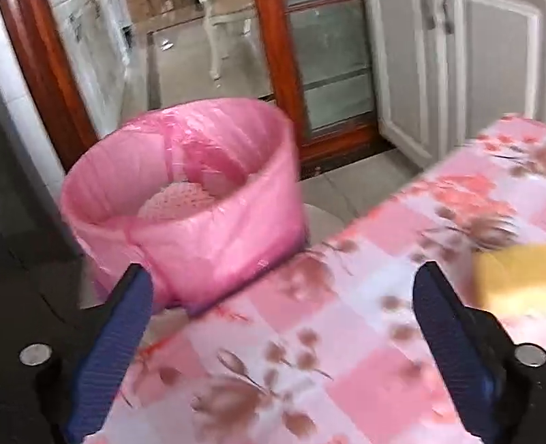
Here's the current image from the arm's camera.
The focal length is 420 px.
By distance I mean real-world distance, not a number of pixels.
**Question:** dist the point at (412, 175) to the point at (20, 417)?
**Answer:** Somewhere around 1414 mm.

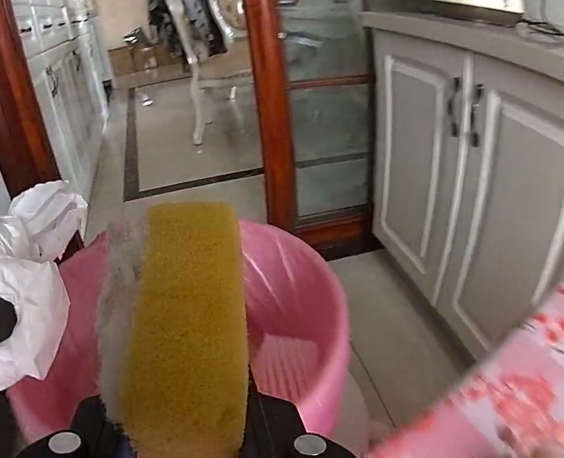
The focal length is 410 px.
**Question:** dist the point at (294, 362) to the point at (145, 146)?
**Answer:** Somewhere around 2497 mm.

